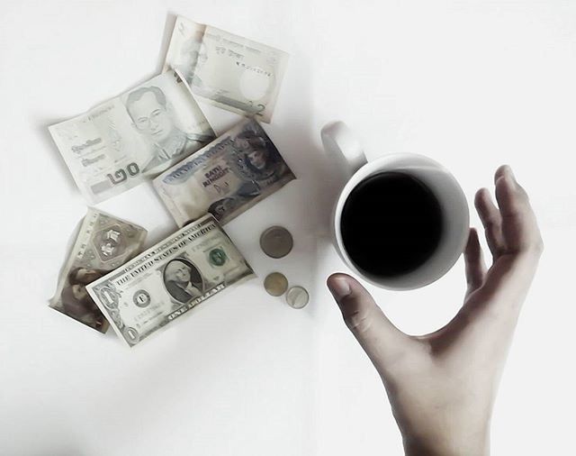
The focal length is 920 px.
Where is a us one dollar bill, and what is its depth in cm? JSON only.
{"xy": [169, 279], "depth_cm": 79.0}
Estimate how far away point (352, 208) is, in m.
0.742
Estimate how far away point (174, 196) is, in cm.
77.9
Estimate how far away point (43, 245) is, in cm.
77.2
